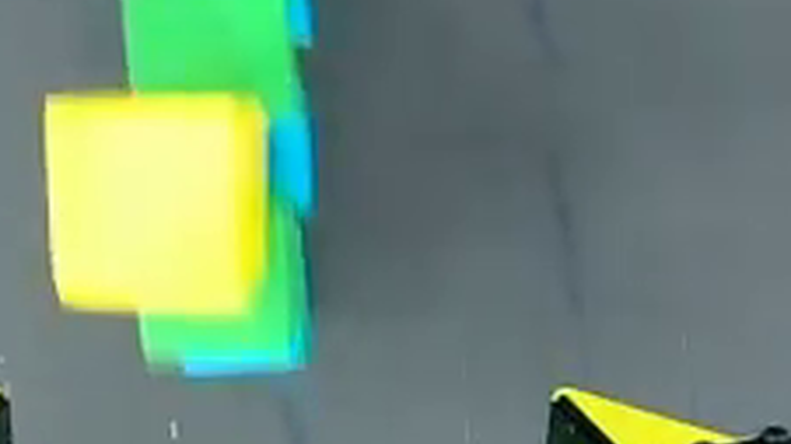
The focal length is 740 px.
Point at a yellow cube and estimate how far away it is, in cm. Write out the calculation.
Location: (155, 176)
Edges: (157, 96), (157, 312)
Apparent size = 312 - 96 = 216 px
Actual size ≈ 3.2 cm
Distance = focal length · actual size / apparent size = 740 · 3.2 / 216 = 11.0 cm
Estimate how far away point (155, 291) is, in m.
0.11
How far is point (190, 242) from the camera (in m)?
0.11
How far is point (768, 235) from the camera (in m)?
0.19
